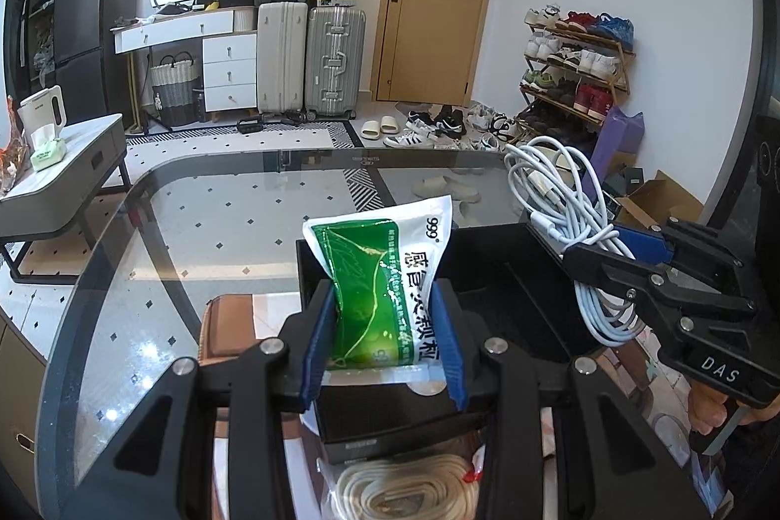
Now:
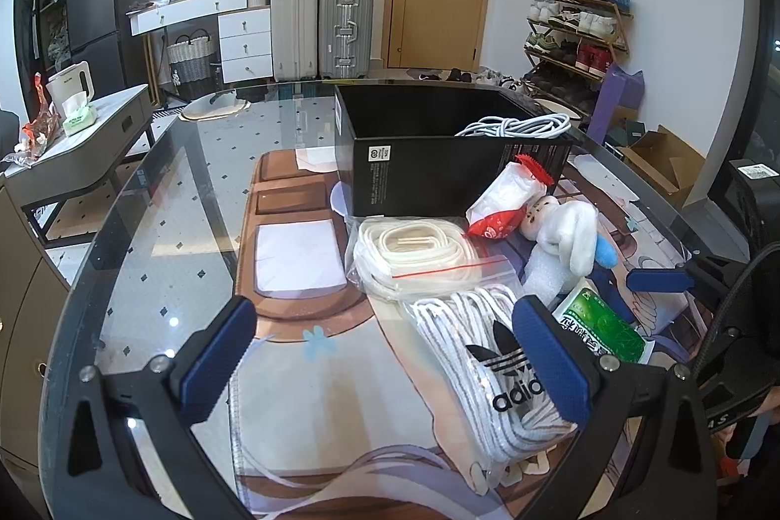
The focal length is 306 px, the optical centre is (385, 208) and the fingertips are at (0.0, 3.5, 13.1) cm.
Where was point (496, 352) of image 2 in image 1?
out of view
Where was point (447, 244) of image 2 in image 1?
[445, 495]
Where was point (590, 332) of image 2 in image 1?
out of view
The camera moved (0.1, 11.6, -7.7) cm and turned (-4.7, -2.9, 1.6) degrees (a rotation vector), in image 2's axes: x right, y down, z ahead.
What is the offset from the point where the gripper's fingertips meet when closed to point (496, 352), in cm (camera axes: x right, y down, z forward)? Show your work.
Same point in image 1: out of view, so can't triangulate
Depth ~ 12.3 cm
Right of the camera ~ 5.1 cm
Down from the camera ~ 6.6 cm
Offset = (right, down, depth) - fingertips = (5.1, 6.6, 12.3) - (0.0, 3.5, 13.1) = (5.1, 3.1, -0.8) cm
Is that point where the fingertips would close? no
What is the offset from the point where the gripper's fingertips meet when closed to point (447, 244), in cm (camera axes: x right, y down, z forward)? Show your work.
Same point in image 1: (445, 495)
Lens distortion: too large to triangulate
Depth ~ 19.0 cm
Right of the camera = (x - centre x) * depth / focal length = (447 - 385) * 19.0 / 306 = 3.8 cm
Down from the camera = (y - centre y) * depth / focal length = (244 - 208) * 19.0 / 306 = 2.2 cm
Offset = (right, down, depth) - fingertips = (3.8, 2.2, 19.0) - (0.0, 3.5, 13.1) = (3.8, -1.3, 5.9) cm
Is that point where the fingertips would close? no
